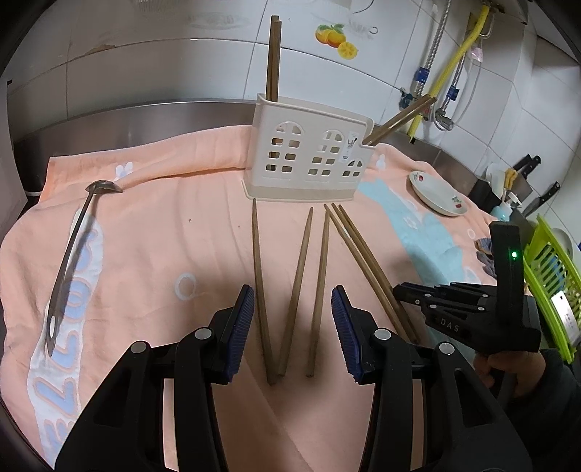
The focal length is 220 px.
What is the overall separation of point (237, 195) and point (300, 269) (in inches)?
5.81

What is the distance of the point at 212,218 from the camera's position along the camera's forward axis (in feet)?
0.871

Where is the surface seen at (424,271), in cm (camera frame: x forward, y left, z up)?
(29.5, -20.0, -5.5)

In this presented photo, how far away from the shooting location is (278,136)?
25.7 centimetres

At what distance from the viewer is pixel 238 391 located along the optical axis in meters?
0.137

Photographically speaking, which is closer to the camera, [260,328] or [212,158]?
[260,328]

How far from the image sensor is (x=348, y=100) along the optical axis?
0.396m

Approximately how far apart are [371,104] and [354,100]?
0.164 ft

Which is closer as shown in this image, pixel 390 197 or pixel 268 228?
pixel 268 228

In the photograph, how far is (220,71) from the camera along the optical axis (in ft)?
0.898

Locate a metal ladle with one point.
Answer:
[65, 258]

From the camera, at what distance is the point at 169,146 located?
0.952 feet

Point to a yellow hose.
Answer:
(458, 55)

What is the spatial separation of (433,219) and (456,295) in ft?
0.931

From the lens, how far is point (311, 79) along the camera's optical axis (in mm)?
339

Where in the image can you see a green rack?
(552, 283)

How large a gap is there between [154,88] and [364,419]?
0.490m

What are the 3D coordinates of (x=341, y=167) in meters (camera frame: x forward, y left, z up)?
(0.321, -0.074, 0.102)

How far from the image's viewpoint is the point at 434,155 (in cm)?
59.2

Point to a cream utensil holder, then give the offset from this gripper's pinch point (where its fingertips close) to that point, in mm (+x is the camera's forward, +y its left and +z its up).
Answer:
(309, 156), offset (158, -23, 140)

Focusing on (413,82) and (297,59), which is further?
(413,82)
